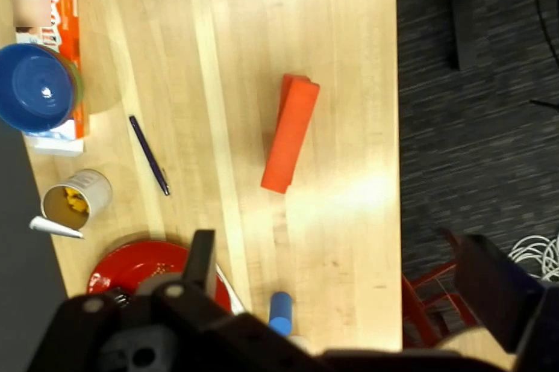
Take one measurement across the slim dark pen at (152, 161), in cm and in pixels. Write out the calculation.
Actual span ≈ 14.0 cm
Edge pixels: (132, 115), (168, 195)
Apparent span = sqrt((168 - 132)^2 + (195 - 115)^2) = 88 px
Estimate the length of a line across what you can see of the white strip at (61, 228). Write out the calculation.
Actual span ≈ 7.5 cm
Edge pixels: (30, 221), (81, 233)
Apparent span = sqrt((81 - 30)^2 + (233 - 221)^2) = 52 px
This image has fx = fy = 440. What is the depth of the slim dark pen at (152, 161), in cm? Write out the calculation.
Distance from the camera = focal length * actual span / apparent span = 440 * 14.0 / 88 = 70.0 cm
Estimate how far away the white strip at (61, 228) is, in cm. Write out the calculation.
Distance from the camera = focal length * actual span / apparent span = 440 * 7.5 / 52 = 63.5 cm
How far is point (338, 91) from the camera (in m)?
0.663
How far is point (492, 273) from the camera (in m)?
0.138
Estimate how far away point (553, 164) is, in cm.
168.5
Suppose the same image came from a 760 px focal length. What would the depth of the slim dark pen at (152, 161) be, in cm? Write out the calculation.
Distance from the camera = focal length * actual span / apparent span = 760 * 14.0 / 88 = 120.9 cm
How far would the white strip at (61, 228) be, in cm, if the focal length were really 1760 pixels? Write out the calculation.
Distance from the camera = focal length * actual span / apparent span = 1760 * 7.5 / 52 = 253.8 cm
